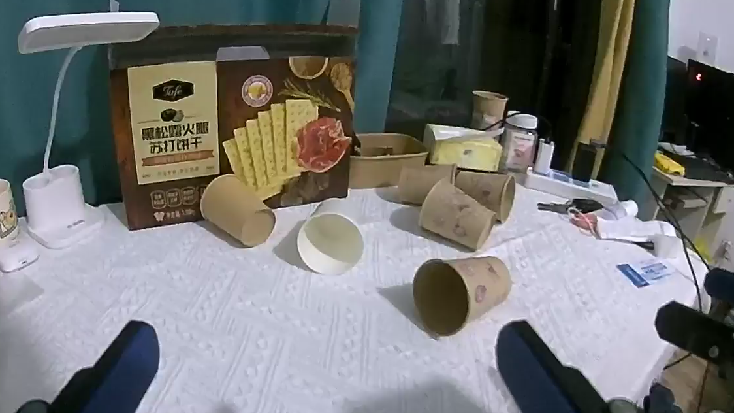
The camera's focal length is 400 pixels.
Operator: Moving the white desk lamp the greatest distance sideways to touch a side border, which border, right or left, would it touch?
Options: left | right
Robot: right
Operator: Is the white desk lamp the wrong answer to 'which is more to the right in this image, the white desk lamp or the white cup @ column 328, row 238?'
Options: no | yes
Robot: yes
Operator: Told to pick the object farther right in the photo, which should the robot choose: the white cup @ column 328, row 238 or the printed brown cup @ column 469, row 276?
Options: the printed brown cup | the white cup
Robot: the printed brown cup
